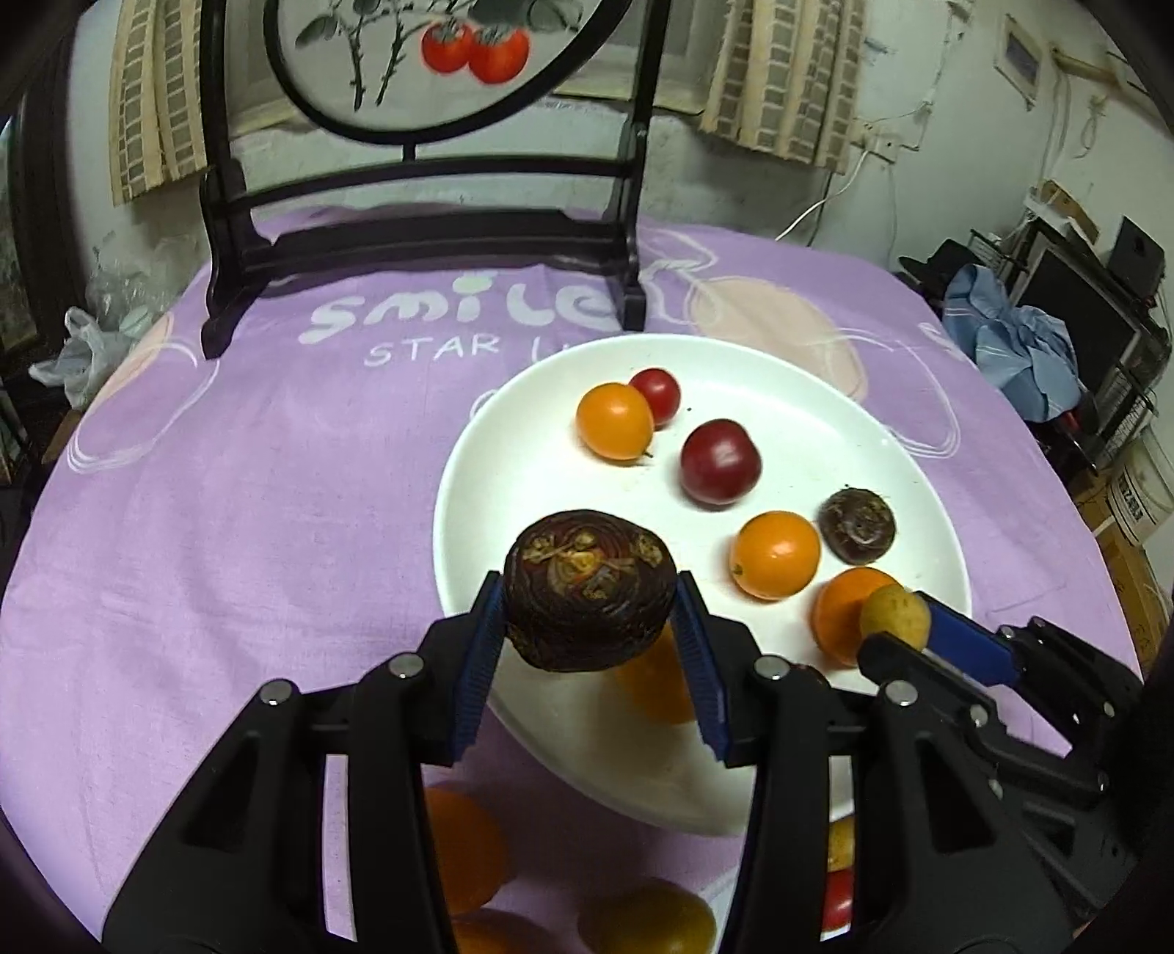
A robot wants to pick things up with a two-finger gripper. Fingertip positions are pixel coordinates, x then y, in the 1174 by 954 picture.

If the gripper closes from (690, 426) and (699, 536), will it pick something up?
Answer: Yes

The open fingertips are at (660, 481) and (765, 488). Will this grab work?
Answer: Yes

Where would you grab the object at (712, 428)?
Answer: [[637, 490], [766, 455]]

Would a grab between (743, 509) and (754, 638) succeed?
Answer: Yes

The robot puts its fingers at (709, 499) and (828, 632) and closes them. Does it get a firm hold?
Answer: No

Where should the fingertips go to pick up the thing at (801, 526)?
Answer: [[754, 511], [771, 638]]

